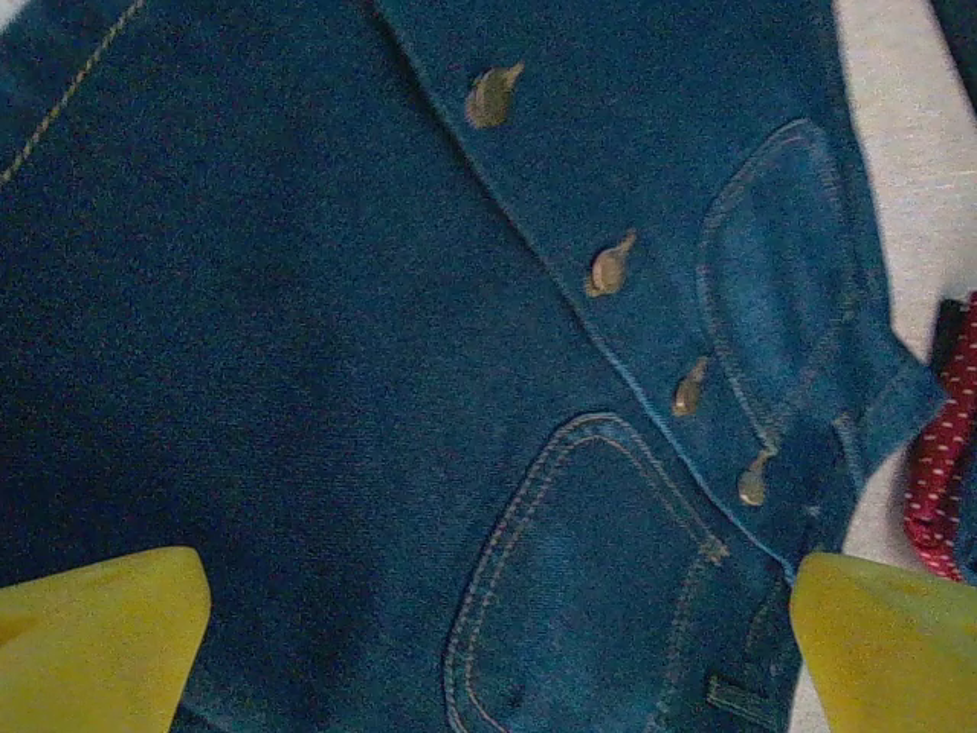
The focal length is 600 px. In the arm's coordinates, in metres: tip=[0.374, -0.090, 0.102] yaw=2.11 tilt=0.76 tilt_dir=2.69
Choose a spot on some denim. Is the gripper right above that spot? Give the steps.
Denim: pixel (310, 351)
Spot straight below the gripper: (301, 472)
Gap right in the image ≈ 0.003 m
Gap up in the image ≈ 0.033 m
Image right, in the arm's axes = (cos(yaw), sin(yaw)) = (cos(2.11), sin(2.11)) = (-0.513, 0.858)
Image up, in the arm's axes = (-sin(yaw), cos(yaw)) = (-0.858, -0.513)
Move = gap right × image right + gap up × image up = 0.003 × (-0.513, 0.858) + 0.033 × (-0.858, -0.513) = (-0.030, -0.014) m
New position = tip + move = (0.374, -0.090) + (-0.030, -0.014) = (0.344, -0.104) m
Distance to move = √((-0.030)² + (-0.014)²) = 0.033 m
Lined up (within 0.02 m)? 0.033 ≥ 0.02, so no
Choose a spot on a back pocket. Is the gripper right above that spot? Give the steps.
Back pocket: pixel (574, 632)
Spot straight below the gripper: (301, 472)
Gap right in the image ≈ 0.104 m
Gap up in the image ≈ -0.080 m
Image right, in the arm's axes = (cos(yaw), sin(yaw)) = (cos(2.11), sin(2.11)) = (-0.513, 0.858)
Image up, in the arm's axes = (-sin(yaw), cos(yaw)) = (-0.858, -0.513)
Move = gap right × image right + gap up × image up = 0.104 × (-0.513, 0.858) + (-0.080) × (-0.858, -0.513) = (0.015, 0.130) m
New position = tip + move = (0.374, -0.090) + (0.015, 0.130) = (0.389, 0.040) m
Distance to move = √(0.015² + 0.130²) = 0.131 m
Lined up (within 0.02 m)? 0.131 ≥ 0.02, so no
